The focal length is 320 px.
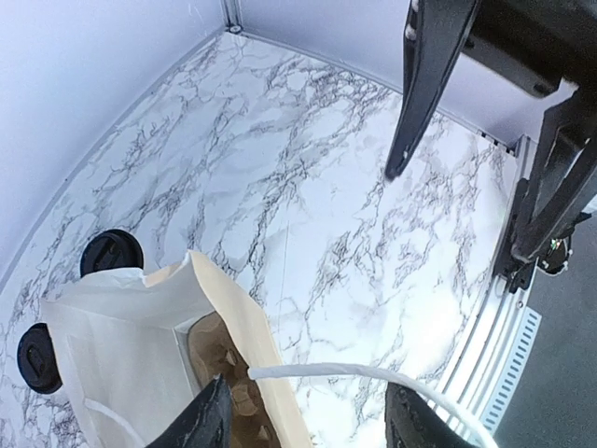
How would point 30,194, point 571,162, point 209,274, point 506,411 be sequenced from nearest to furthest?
point 571,162
point 209,274
point 506,411
point 30,194

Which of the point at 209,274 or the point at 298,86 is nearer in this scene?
the point at 209,274

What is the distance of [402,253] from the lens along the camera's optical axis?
1.403 feet

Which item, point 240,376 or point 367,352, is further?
point 367,352

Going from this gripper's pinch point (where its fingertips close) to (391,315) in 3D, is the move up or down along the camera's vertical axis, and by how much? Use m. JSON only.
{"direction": "down", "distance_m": 0.059}

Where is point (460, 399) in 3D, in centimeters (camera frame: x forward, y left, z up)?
(35.2, -21.3, -23.1)

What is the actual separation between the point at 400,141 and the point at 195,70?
63.3 cm

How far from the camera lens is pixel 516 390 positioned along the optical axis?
13.77 inches

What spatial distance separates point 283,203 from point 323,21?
41.1 centimetres

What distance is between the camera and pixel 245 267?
425 millimetres

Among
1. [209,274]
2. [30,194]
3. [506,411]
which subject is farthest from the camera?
[30,194]

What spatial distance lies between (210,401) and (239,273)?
1.149 ft

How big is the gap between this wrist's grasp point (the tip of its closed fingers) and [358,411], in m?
0.32

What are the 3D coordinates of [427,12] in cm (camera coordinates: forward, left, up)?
(6.7, -3.3, 5.9)

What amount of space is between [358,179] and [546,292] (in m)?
0.36

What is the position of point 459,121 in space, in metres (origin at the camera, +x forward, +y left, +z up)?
(0.535, -0.300, 0.210)

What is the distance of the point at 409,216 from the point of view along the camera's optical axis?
1.471 ft

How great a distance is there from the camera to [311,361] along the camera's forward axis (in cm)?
37.8

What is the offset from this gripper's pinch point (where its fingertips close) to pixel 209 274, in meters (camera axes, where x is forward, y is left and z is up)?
(0.065, 0.050, 0.030)

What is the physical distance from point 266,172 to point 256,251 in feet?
0.42

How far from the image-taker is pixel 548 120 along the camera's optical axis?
10.6 centimetres

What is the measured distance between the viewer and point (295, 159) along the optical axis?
0.49 metres

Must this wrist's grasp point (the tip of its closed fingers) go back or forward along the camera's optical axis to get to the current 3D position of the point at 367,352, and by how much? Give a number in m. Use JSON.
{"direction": "forward", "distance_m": 0.288}

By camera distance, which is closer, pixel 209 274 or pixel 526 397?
pixel 209 274

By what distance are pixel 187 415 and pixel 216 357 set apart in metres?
0.30

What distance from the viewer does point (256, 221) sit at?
0.45m

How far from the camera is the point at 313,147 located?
0.49m
